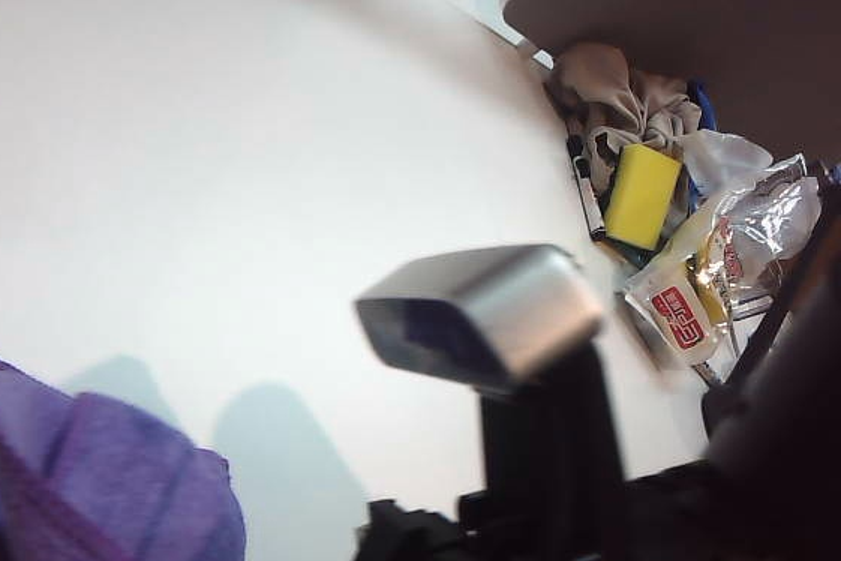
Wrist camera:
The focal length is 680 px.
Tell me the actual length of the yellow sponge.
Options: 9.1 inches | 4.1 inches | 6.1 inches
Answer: 4.1 inches
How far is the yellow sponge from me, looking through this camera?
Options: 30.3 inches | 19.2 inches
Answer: 30.3 inches
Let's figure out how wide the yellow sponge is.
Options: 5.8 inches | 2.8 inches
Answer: 2.8 inches
